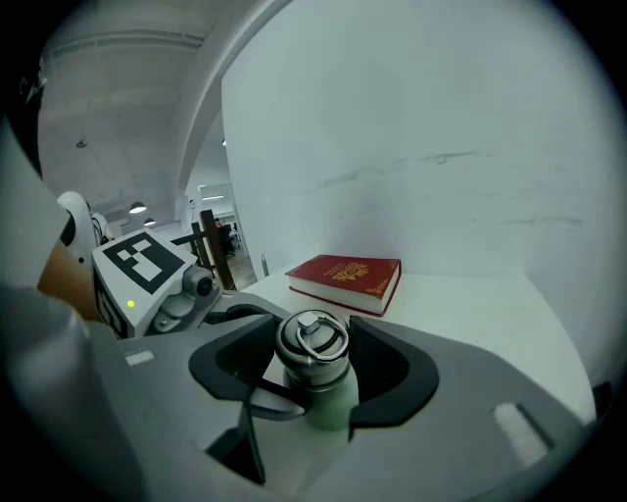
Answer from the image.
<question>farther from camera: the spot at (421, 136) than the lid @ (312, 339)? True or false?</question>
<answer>true</answer>
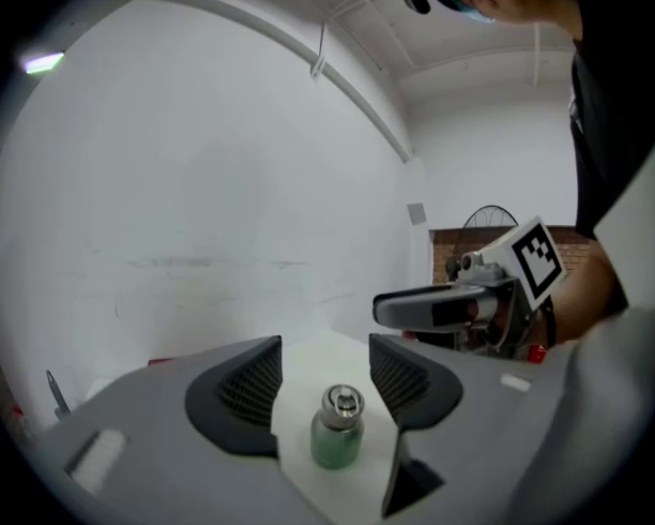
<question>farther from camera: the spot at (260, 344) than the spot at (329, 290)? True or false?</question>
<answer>false</answer>
